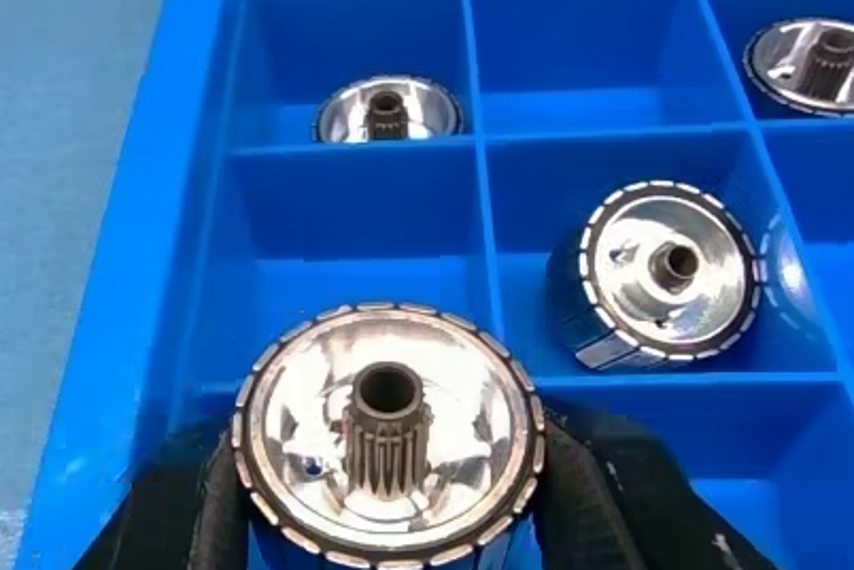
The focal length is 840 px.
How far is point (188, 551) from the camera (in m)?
0.07
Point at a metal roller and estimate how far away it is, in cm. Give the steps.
Location: (385, 434)
Edge pixels: (233, 413), (525, 514)
Size in the image = √((525 − 233)² + (514 − 413)²) = 309 px
True size ≈ 3.5 cm
Distance = focal length × true size / size in the image = 840 × 3.5 / 309 = 9.5 cm
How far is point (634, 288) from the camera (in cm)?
16.2
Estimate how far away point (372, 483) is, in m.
0.09
